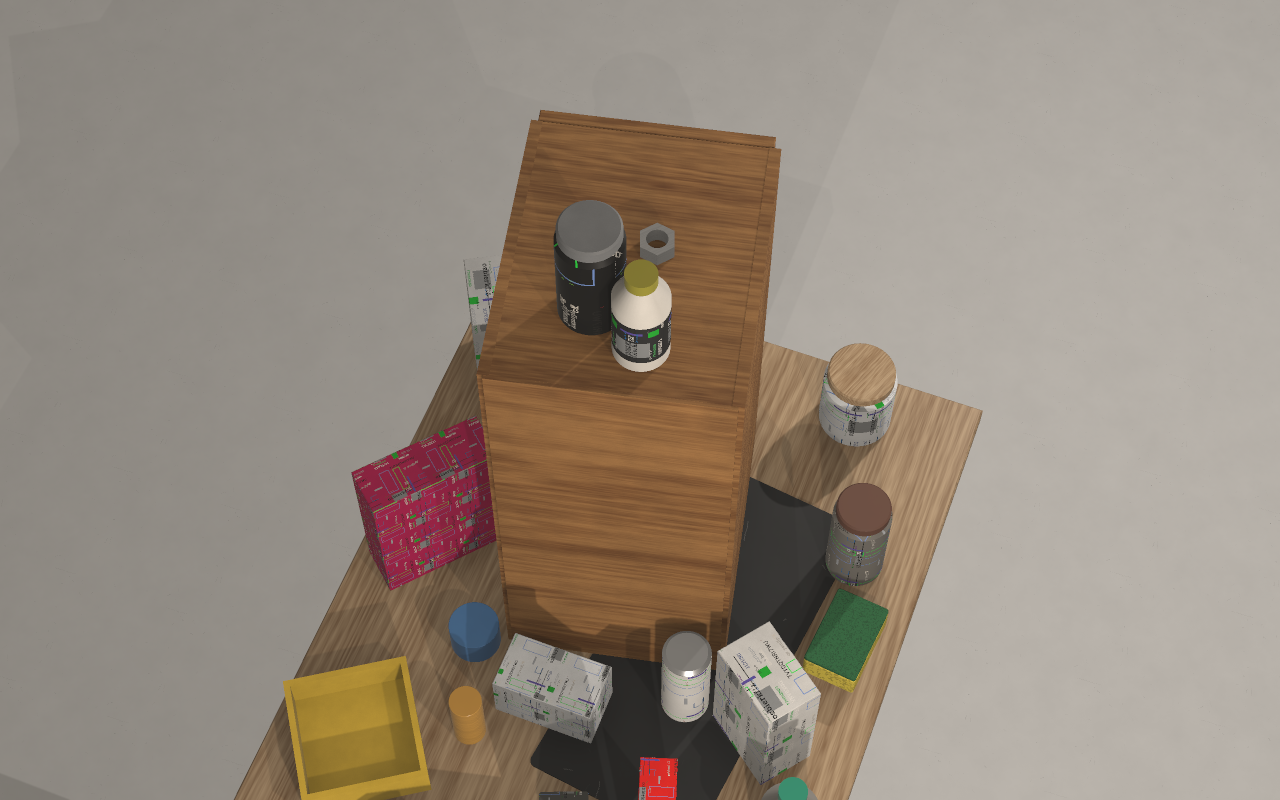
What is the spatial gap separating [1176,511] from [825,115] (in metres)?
0.943

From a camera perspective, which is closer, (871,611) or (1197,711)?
(871,611)

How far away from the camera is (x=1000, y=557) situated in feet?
11.347

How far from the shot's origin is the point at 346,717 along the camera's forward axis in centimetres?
246.0

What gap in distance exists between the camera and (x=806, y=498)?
2.604 m

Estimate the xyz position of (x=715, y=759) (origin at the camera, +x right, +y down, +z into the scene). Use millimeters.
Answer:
(83, 395, 2436)

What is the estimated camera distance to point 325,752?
2.439m

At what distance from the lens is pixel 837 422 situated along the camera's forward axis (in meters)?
2.602

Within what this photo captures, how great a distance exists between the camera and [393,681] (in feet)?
8.144

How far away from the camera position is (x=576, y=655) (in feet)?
7.943

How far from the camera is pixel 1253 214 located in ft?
12.443

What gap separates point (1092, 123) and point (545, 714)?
1.911 metres

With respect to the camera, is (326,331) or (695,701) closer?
(695,701)

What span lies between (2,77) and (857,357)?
2.014 m

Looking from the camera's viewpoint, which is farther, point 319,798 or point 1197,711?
point 1197,711

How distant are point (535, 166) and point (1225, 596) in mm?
1720

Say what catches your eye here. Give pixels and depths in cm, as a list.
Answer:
- cylinder (467,715): 237.9 cm
- nut (660,235): 208.2 cm

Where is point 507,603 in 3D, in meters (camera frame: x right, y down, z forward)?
(-0.145, 0.223, 2.428)
